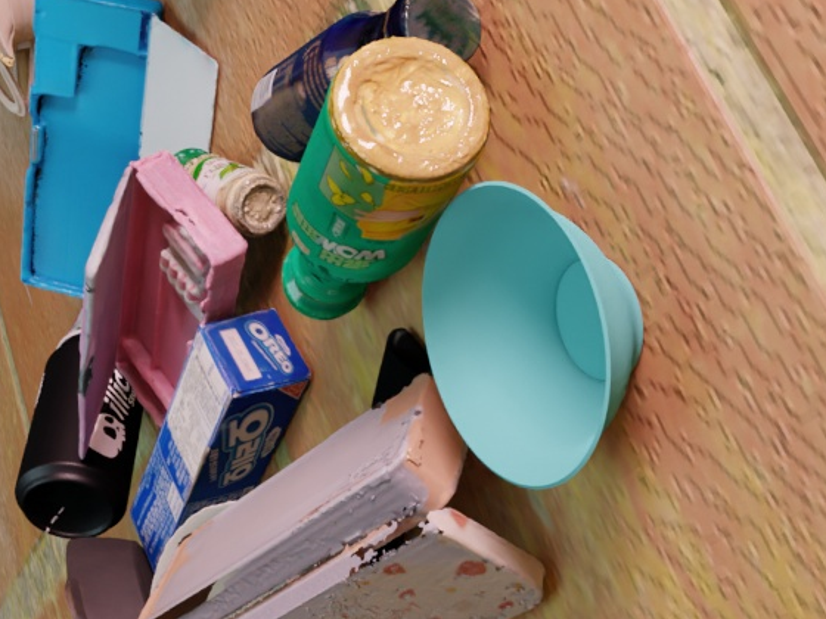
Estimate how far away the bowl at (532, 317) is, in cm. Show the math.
Edges: (530, 191), (530, 489)
True size: about 12.0 cm
Size in the image = 489 - 191 = 298 px
Focal length: about 1350 px
Distance from the camera = focal length * true size / size in the image = 1350 * 12.0 / 298 = 54.4 cm
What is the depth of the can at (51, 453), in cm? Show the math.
Edges: (79, 331), (31, 523)
True size: about 14.6 cm
Size in the image = sqrt((79 - 31)^2 + (523 - 331)^2) = 198 px
Distance from the camera = focal length * true size / size in the image = 1350 * 14.6 / 198 = 99.5 cm
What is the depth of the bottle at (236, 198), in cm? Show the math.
Edges: (190, 147), (270, 233)
True size: about 7.2 cm
Size in the image = sqrt((270 - 190)^2 + (233 - 147)^2) = 117 px
Distance from the camera = focal length * true size / size in the image = 1350 * 7.2 / 117 = 83.1 cm
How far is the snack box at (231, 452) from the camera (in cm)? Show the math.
Edges: (250, 312), (153, 566)
True size: about 17.5 cm
Size in the image = sqrt((250 - 153)^2 + (566 - 312)^2) = 272 px
Distance from the camera = focal length * true size / size in the image = 1350 * 17.5 / 272 = 86.9 cm
